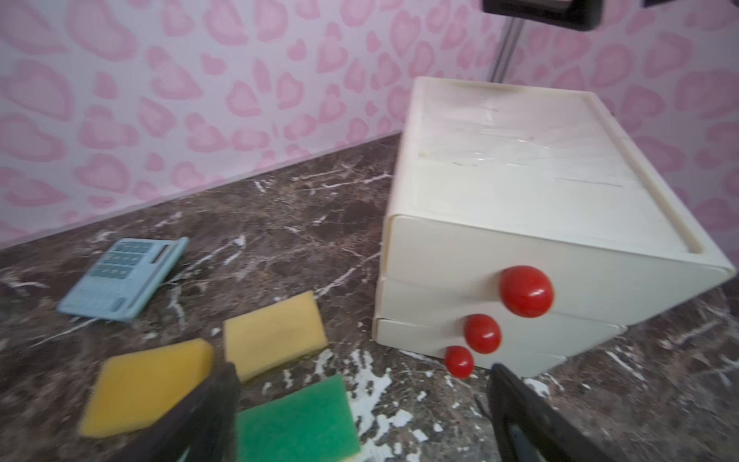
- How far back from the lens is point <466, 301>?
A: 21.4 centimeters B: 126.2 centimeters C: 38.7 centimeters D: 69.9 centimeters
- A
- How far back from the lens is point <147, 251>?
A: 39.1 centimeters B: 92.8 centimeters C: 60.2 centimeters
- A
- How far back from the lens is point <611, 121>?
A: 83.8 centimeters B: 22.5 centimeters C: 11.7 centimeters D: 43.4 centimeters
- B
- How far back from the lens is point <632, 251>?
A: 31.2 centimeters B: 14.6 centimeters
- B
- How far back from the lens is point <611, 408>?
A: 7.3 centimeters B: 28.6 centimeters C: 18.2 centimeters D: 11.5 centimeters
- B
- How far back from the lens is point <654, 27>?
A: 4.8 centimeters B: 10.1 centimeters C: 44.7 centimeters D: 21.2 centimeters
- C
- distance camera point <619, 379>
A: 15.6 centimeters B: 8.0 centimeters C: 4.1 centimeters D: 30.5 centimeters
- D
